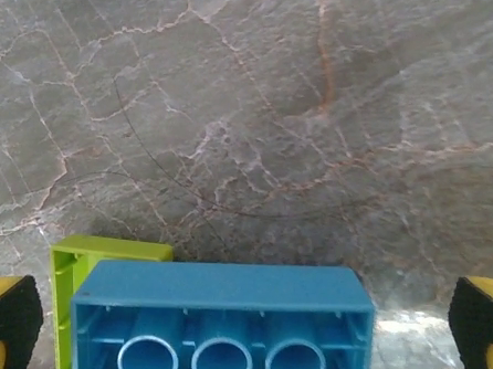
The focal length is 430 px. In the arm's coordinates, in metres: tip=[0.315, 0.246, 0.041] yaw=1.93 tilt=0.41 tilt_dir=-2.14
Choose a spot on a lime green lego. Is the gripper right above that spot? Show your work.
Lime green lego: at (77, 253)
Where the gripper would land: (244, 296)
Error right in the picture ≈ -0.048 m
Error up in the picture ≈ 0.001 m
Picture right, in the arm's axes = (cos(yaw), sin(yaw)) = (cos(1.93), sin(1.93)) = (-0.352, 0.936)
Picture up, in the arm's axes = (-sin(yaw), cos(yaw)) = (-0.936, -0.352)
Move = error right × picture right + error up × picture up = -0.048 × (-0.352, 0.936) + 0.001 × (-0.936, -0.352) = (0.016, -0.045) m
Goal = tip + move = (0.315, 0.246) + (0.016, -0.045) = (0.331, 0.201) m
Length of the move = √(0.016² + (-0.045)²) = 0.048 m
Lined up (within 0.02 m)? 0.048 ≥ 0.02, so no
